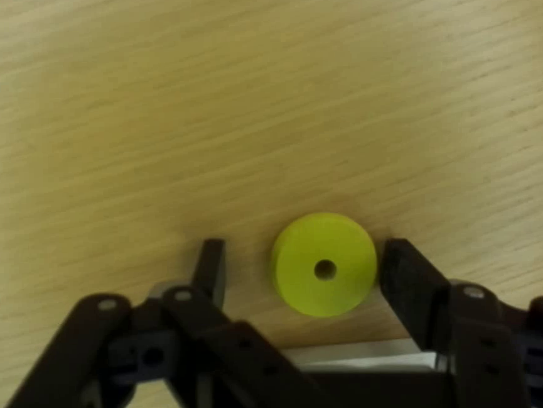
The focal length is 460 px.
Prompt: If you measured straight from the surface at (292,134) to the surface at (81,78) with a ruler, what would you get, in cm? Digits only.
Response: 7.1

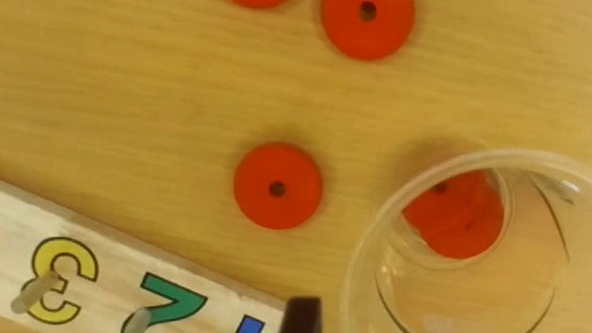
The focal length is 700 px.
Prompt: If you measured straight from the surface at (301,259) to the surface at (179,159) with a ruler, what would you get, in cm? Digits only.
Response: 6.7

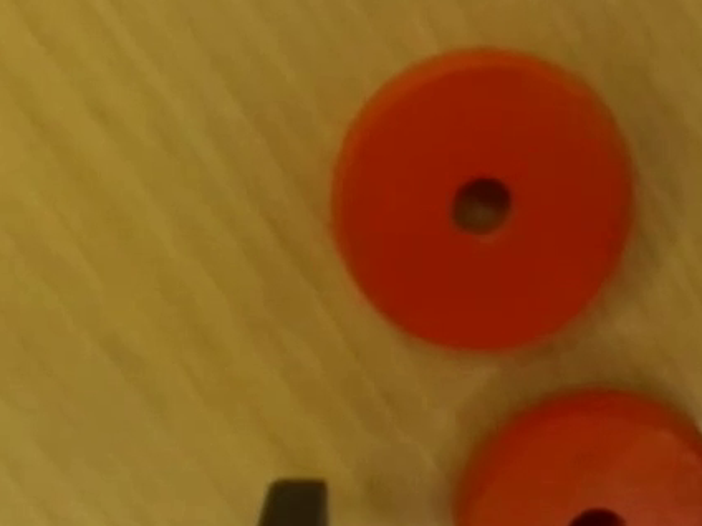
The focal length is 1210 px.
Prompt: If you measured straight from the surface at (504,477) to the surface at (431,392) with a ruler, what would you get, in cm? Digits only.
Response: 1.5

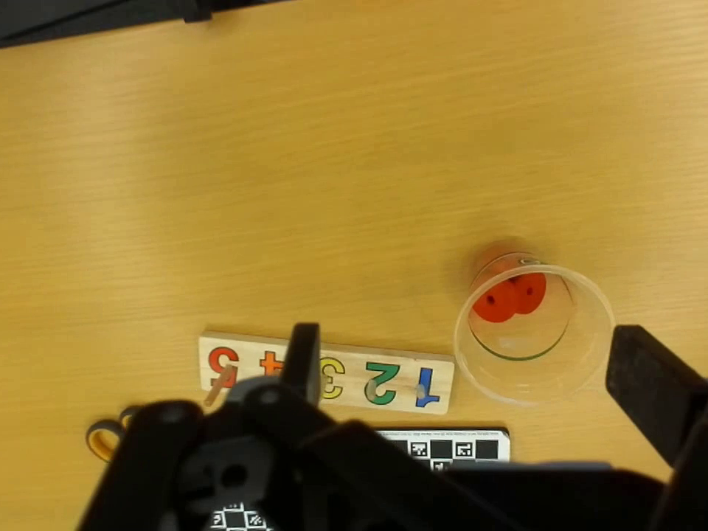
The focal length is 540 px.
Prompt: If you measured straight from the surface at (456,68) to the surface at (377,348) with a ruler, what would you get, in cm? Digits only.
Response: 23.1

